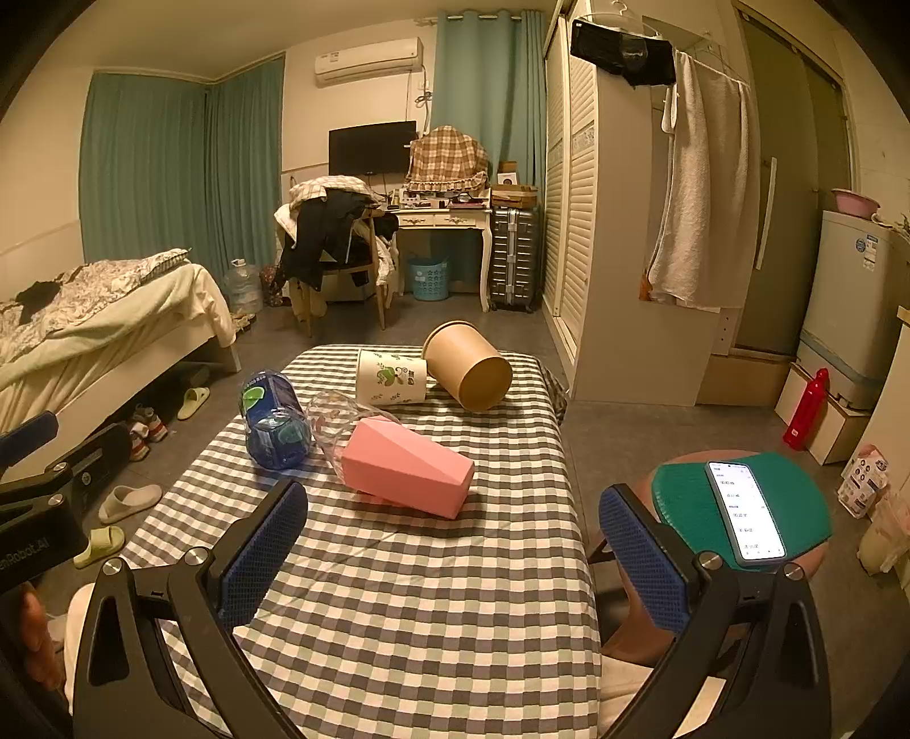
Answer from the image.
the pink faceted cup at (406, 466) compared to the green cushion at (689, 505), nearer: the pink faceted cup
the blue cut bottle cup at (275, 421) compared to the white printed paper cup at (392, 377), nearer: the blue cut bottle cup
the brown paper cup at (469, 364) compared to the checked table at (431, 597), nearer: the checked table
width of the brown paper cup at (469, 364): 7.5 centimetres
